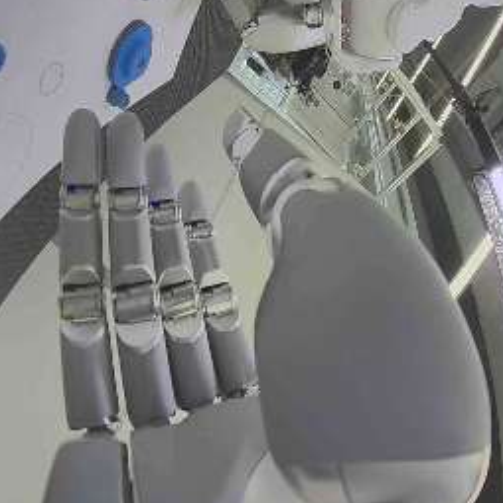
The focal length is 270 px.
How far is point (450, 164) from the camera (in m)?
2.533
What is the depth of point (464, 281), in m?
1.387
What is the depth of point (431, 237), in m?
2.484
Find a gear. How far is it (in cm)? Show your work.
Location: (133, 52)
Endpoints: (122, 87), (139, 20)
Apparent span = √((139 - 122)² + (87 - 20)²) = 69 px
Physical span ≈ 5.9 cm
Depth = focal length × physical span / apparent span = 270 × 5.9 / 69 = 23.1 cm
